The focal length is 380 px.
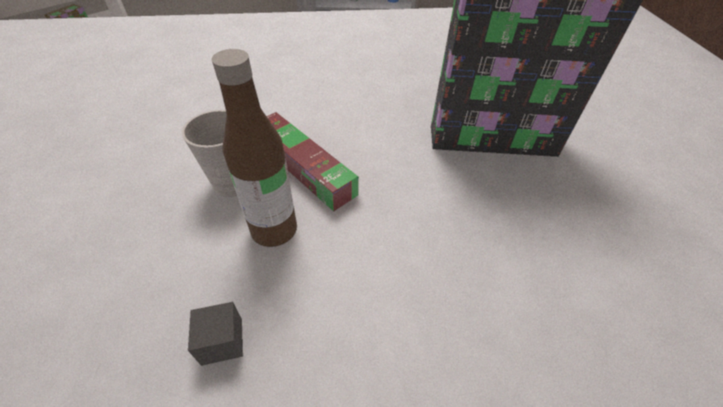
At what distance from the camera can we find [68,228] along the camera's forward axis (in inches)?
18.89

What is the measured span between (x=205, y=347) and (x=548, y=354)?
33.7 cm

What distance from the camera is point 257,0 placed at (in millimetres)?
2511

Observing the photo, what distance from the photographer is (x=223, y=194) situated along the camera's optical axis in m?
0.516

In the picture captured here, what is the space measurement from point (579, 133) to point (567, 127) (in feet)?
0.348

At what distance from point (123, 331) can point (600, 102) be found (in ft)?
2.667

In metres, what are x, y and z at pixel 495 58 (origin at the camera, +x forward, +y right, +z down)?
(0.477, 0.169, -0.184)

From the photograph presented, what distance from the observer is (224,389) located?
14.07 inches

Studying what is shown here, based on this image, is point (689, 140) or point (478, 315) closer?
point (478, 315)

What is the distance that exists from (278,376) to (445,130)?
15.72 inches

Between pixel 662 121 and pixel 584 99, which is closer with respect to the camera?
pixel 584 99

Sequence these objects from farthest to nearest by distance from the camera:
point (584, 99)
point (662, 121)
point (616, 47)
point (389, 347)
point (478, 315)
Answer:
point (662, 121) > point (584, 99) > point (616, 47) > point (478, 315) > point (389, 347)

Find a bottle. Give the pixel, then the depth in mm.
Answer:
[254, 153], 359 mm

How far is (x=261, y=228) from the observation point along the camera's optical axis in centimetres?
43.9

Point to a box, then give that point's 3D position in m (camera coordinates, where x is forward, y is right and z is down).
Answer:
(315, 165), at (0.509, -0.062, -0.051)

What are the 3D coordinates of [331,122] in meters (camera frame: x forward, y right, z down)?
(0.638, -0.051, -0.137)

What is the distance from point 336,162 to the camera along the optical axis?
1.687ft

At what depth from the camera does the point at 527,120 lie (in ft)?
1.778

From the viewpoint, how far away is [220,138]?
1.683 ft

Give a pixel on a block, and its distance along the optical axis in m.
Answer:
(215, 333), 0.352 m
